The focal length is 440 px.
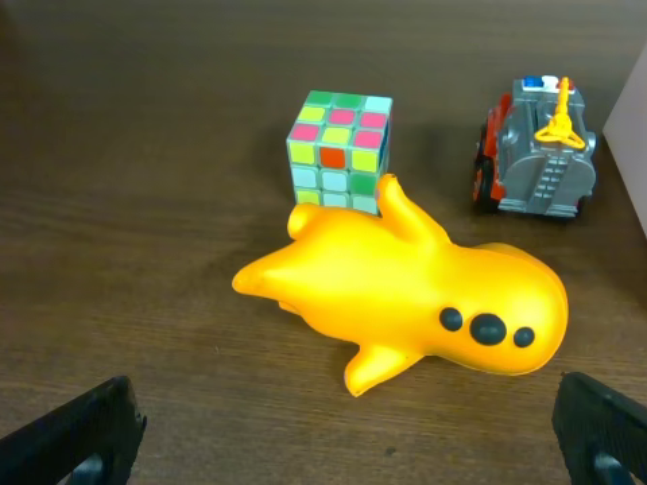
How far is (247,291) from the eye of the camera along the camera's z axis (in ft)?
0.63

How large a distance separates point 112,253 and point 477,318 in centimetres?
22.6

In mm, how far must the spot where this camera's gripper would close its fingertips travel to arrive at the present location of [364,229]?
111

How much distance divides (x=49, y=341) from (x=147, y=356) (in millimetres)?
58

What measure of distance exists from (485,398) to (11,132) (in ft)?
1.36

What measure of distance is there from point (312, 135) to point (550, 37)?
33.3 cm

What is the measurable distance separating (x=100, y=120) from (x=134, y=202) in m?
0.12

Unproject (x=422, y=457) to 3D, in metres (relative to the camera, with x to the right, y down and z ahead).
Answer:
(0.044, 0.096, 0.192)

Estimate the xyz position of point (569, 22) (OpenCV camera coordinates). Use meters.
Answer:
(0.267, -0.239, 0.454)

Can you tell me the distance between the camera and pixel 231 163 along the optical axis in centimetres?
33.4

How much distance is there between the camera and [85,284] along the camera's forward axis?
0.27 metres

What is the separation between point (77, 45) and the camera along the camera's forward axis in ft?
1.56

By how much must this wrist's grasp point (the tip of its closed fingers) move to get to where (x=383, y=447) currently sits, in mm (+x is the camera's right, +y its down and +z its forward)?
(22, 59, 101)

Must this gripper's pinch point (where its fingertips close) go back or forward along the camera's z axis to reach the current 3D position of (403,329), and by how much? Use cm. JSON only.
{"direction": "forward", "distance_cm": 9.6}

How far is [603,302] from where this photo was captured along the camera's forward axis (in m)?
0.23

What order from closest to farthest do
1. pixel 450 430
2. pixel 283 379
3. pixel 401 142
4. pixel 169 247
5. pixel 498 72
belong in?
pixel 450 430, pixel 283 379, pixel 169 247, pixel 401 142, pixel 498 72

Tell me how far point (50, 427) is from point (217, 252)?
0.684ft

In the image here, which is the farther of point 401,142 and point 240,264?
point 401,142

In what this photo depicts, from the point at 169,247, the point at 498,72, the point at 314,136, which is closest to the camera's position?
the point at 314,136

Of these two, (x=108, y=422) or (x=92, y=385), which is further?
(x=92, y=385)

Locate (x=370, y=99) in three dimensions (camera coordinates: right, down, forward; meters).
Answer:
(0.030, -0.092, 0.279)

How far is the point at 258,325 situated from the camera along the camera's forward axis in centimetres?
24.3

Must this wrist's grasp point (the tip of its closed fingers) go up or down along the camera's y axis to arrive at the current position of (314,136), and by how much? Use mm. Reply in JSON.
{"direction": "up", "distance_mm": 96}

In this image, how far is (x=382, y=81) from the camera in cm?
39.7

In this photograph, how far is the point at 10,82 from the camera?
43.3 cm

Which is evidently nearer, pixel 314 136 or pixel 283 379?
pixel 283 379

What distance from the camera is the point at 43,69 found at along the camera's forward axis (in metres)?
0.45
